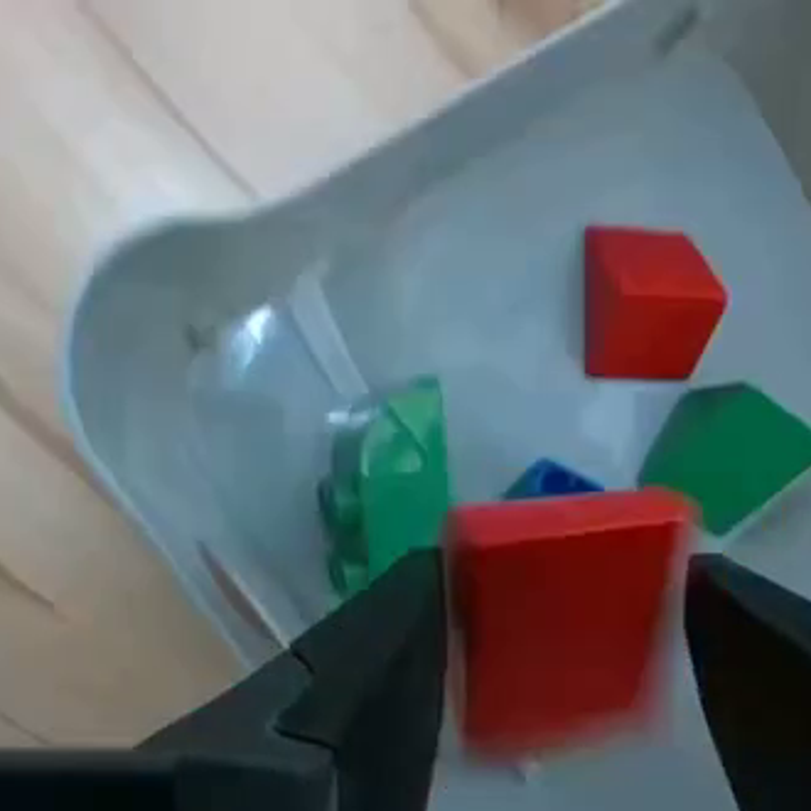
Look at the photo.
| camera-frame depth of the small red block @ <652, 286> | 19.6 cm. |
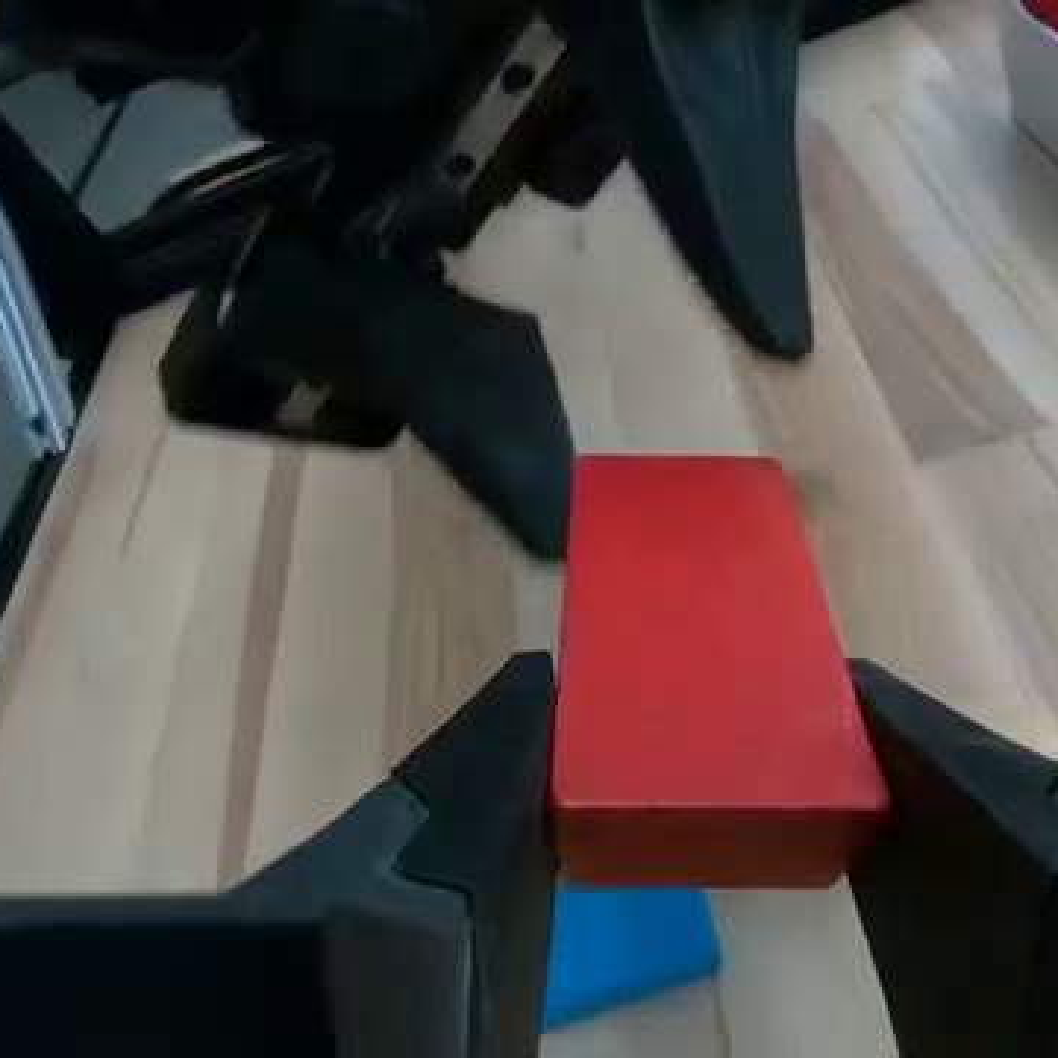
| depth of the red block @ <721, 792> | 8.4 cm. |
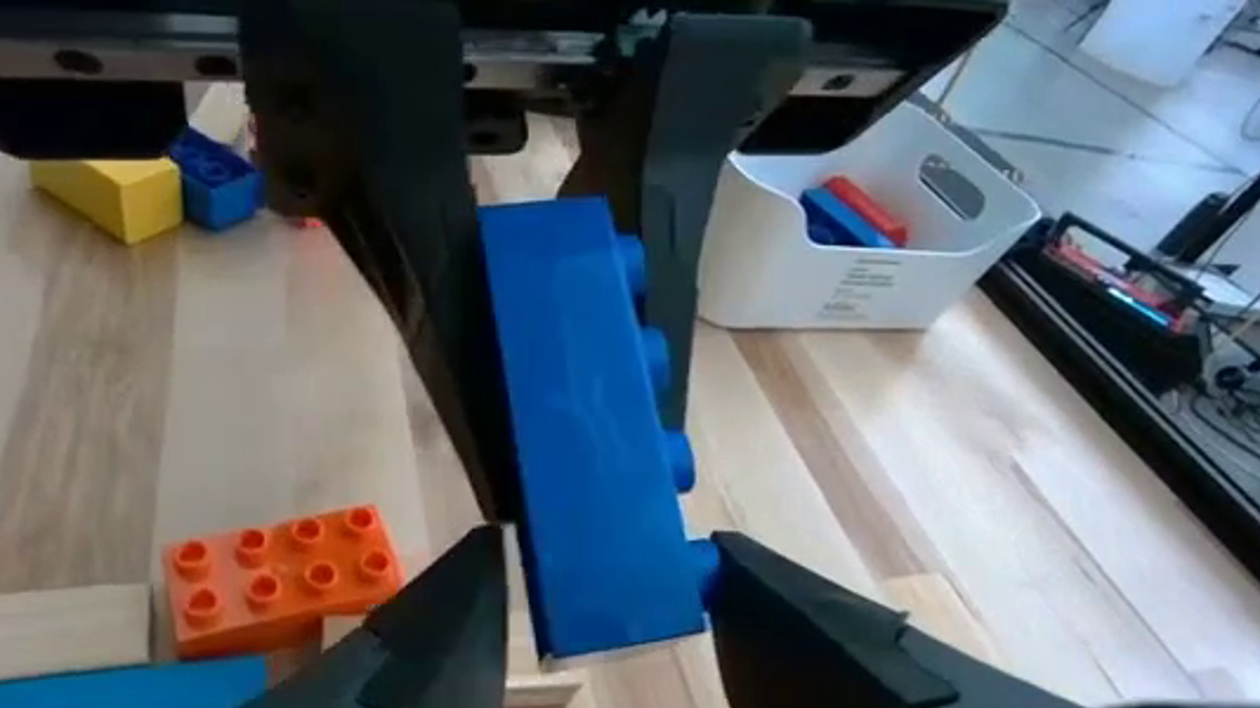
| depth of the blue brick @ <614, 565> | 9.5 cm. |
